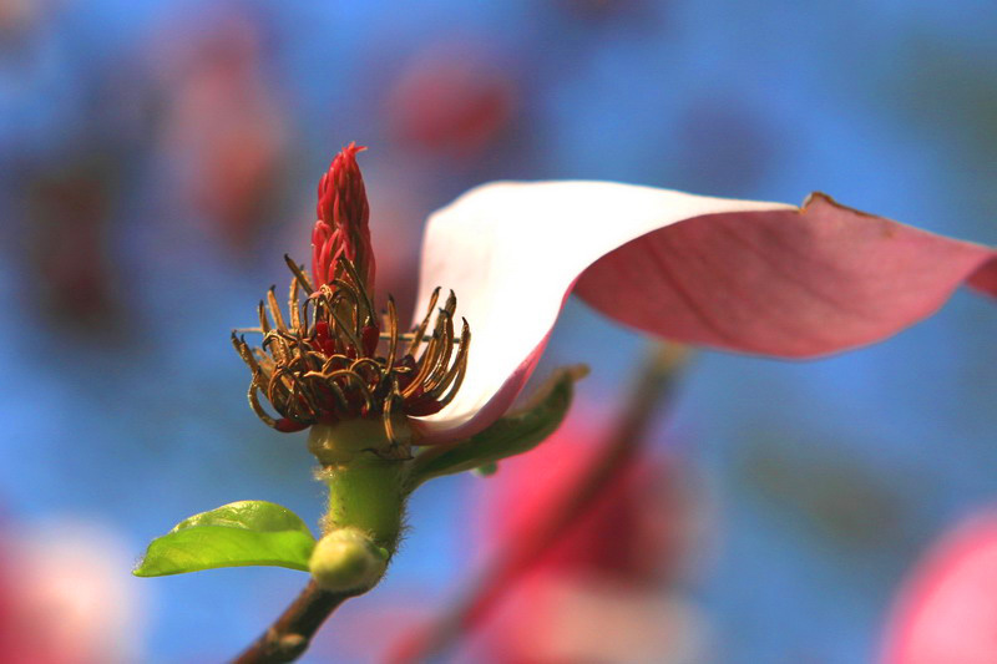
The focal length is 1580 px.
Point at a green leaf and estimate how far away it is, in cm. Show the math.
Pixel: (231, 541)
Opposite edges: (146, 552), (308, 530)
Size in the image = sqrt((308 - 146)^2 + (552 - 530)^2) = 163 px
True size ≈ 1.5 cm
Depth = focal length * true size / size in the image = 1580 * 1.5 / 163 = 14.5 cm
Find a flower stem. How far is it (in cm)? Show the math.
Pixel: (348, 512)
Opposite edges: (273, 662), (390, 460)
Size in the image = sqrt((390 - 273)^2 + (662 - 460)^2) = 233 px
True size ≈ 2.1 cm
Depth = focal length * true size / size in the image = 1580 * 2.1 / 233 = 14.2 cm
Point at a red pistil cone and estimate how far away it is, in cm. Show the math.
Pixel: (342, 222)
Opposite edges: (338, 277), (344, 147)
Size in the image = sqrt((344 - 338)^2 + (277 - 147)^2) = 130 px
True size ≈ 1.2 cm
Depth = focal length * true size / size in the image = 1580 * 1.2 / 130 = 14.6 cm
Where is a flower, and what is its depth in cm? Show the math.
Pixel: (349, 333)
Opposite edges: (334, 158), (374, 450)
Size in the image = sqrt((374 - 334)^2 + (450 - 158)^2) = 295 px
True size ≈ 2.8 cm
Depth = focal length * true size / size in the image = 1580 * 2.8 / 295 = 15.0 cm
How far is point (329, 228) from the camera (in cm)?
14.9
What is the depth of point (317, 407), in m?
0.148
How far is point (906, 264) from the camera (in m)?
0.149
